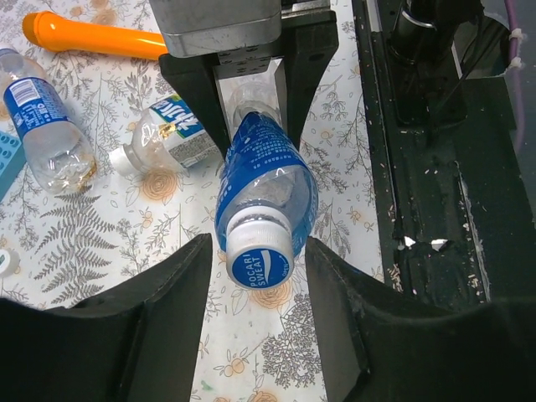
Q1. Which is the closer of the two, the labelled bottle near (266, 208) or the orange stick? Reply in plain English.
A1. The labelled bottle is closest.

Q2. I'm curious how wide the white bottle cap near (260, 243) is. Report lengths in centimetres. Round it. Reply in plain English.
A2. That'd be about 3 cm.

